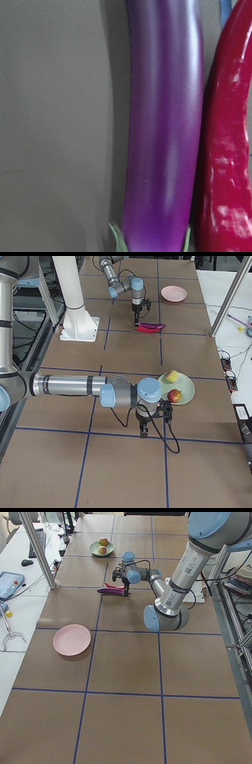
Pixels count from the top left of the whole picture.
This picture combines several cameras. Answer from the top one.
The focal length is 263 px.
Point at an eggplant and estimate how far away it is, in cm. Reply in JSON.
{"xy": [162, 141], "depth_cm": 13.9}
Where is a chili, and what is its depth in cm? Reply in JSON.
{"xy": [227, 170], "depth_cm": 14.7}
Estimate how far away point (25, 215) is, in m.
0.168
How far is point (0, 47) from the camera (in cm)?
16.9
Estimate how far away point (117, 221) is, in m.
0.171
